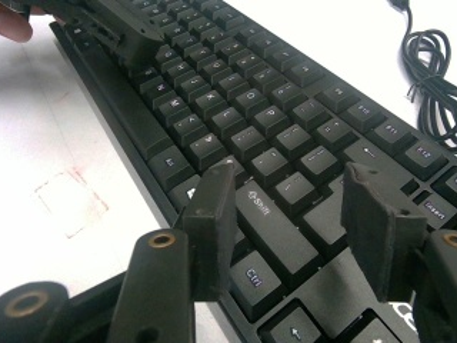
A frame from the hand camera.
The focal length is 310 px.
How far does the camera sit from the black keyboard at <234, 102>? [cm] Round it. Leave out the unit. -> 18
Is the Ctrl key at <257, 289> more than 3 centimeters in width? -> Nope.
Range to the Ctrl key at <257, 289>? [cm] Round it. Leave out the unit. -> 12
